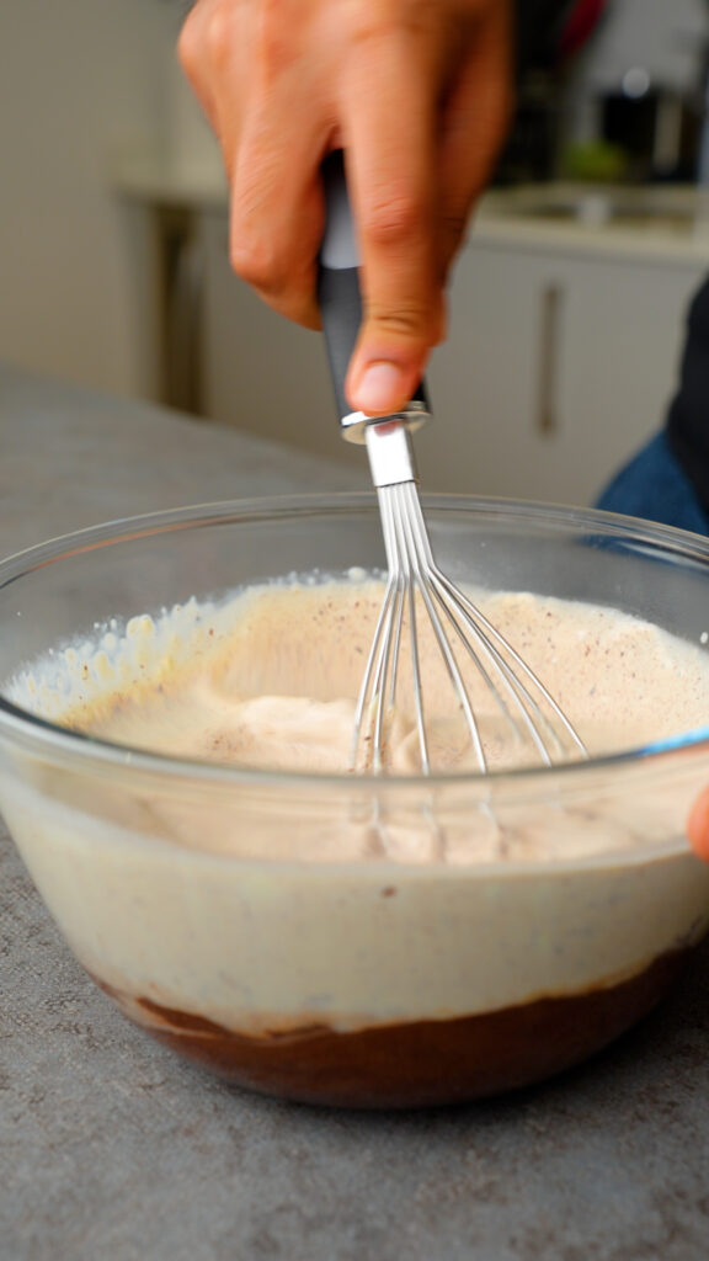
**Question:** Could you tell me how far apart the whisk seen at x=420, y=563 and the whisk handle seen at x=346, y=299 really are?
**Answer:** Approximately 91 millimetres.

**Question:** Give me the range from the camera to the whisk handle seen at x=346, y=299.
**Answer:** It's roughly 625 millimetres from the lens.

